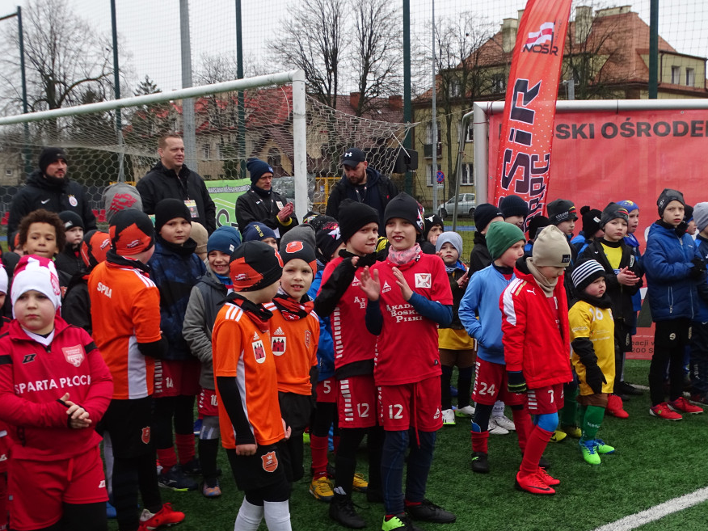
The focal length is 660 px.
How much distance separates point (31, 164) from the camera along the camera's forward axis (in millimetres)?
12693

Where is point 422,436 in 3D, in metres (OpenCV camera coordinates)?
(0.39, 0.96, 3.69)

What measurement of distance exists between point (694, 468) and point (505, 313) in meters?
1.80

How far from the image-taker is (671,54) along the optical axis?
8.85 m

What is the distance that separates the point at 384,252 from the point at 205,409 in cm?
155

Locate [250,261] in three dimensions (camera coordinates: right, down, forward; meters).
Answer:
(-0.48, -0.02, 3.07)

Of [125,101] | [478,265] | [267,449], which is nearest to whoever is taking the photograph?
[267,449]

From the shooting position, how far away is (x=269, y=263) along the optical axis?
3103mm

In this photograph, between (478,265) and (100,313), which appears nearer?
(100,313)

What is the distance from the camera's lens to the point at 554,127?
297 inches

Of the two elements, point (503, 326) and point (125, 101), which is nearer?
point (503, 326)

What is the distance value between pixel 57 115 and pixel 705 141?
9.08 meters

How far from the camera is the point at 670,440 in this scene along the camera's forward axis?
5.10m

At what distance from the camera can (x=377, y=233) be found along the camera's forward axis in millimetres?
3728

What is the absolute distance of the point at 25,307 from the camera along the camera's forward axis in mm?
2775

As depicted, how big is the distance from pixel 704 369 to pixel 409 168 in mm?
4190

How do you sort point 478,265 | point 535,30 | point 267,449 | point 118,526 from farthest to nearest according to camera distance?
point 535,30 → point 478,265 → point 118,526 → point 267,449

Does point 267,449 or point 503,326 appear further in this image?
point 503,326

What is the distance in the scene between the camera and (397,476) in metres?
3.62

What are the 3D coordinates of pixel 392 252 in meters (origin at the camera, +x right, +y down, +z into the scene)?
(0.22, -0.07, 3.78)

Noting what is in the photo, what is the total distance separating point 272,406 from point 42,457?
0.99 metres

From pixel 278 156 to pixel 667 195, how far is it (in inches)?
179

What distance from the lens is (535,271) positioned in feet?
13.5
